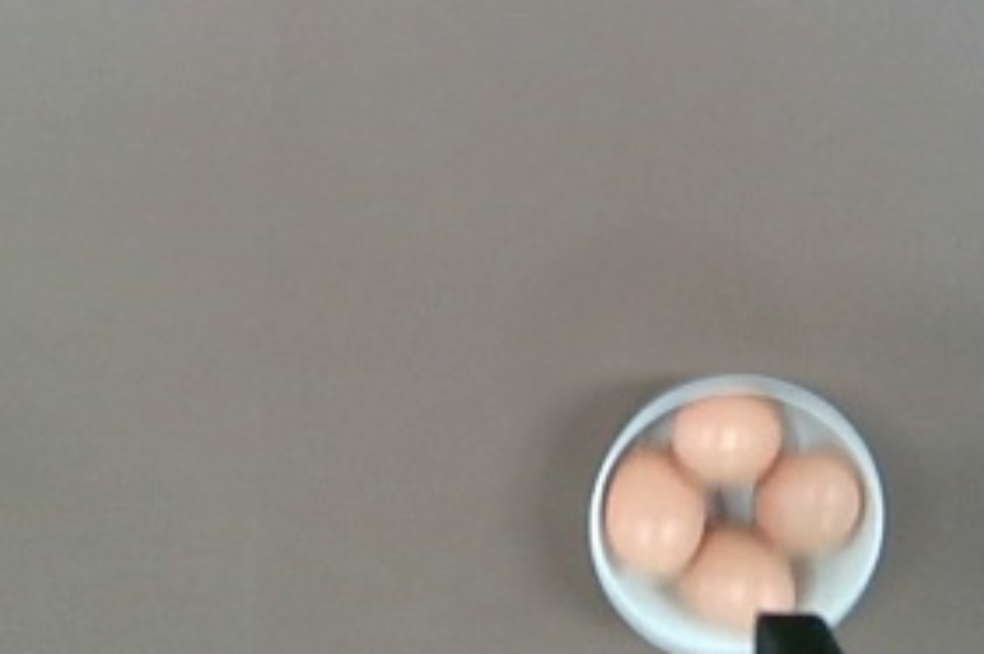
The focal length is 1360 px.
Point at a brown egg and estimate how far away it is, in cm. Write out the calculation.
Location: (653, 508)
Endpoints: (637, 567), (671, 464)
Apparent span = √((671 − 637)² + (567 − 464)²) = 108 px
True span ≈ 4.3 cm
Depth = focal length × true span ÷ apparent span = 1360 × 4.3 ÷ 108 = 54.1 cm
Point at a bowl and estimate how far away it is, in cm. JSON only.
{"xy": [835, 578], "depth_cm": 55.2}
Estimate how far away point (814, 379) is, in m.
0.58
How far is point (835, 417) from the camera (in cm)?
56.4
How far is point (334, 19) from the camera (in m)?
0.57
